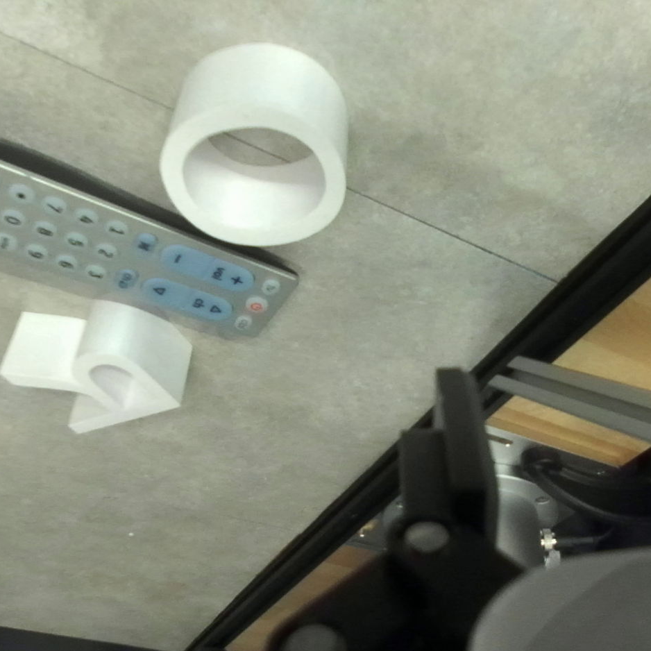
Which side of the image would the remote at 69,232 move toward on its way to the white tape roll at 255,87, the left or the right?
A) right
B) left
-> A
Across the image, toward the white bracket at 116,354, which way does the white tape roll at 255,87 need to go? Left or right?
A) left
B) right
-> A
Would a 5.7 inches gap between the fingers be wide enough for the white tape roll at 255,87?
A) Yes
B) No
-> A
Image-space vertical direction of the remote at 69,232 relative to the white tape roll at 255,87: up or down?
A) down
B) up
-> A
